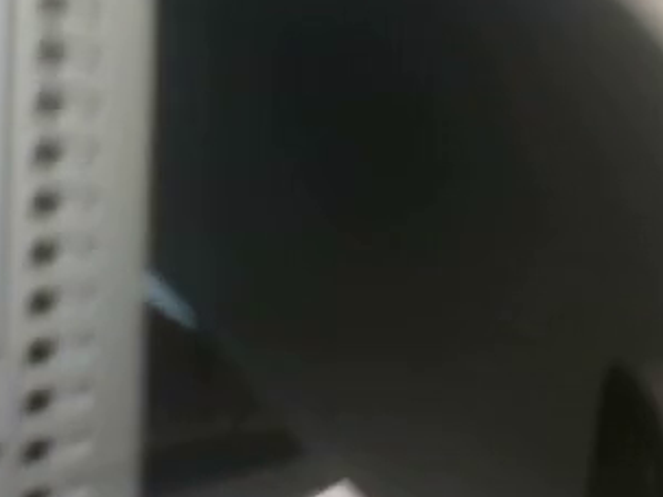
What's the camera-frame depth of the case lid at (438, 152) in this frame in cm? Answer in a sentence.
That's 20.4 cm.
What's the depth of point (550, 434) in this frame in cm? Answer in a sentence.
That's 21.0 cm.
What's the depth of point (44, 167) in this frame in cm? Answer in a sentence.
That's 8.9 cm.
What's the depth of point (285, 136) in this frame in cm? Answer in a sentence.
That's 20.8 cm.
